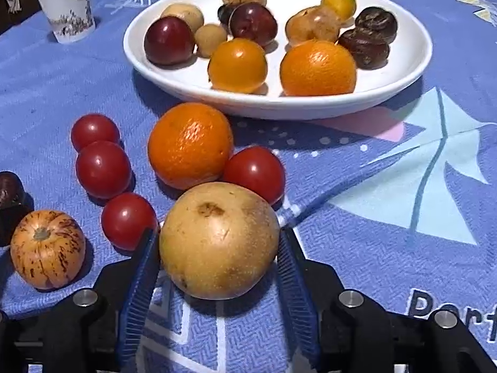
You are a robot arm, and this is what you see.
Suppose someone insists the pale yellow fruit at pixel 219,233 is not closer to the camera than the glossy red tomato at pixel 254,167. Are they right or wrong?
wrong
A gripper starting at the camera moves straight at a fixed speed. Which of the glossy red tomato at pixel 254,167 or the pale yellow fruit at pixel 219,233 takes less time to reach?
the pale yellow fruit
If pixel rows were numbered from the bottom of the photo upward, which of the pale yellow fruit at pixel 219,233 or the glossy red tomato at pixel 254,167 would sit on a lower-numbered row?
the pale yellow fruit
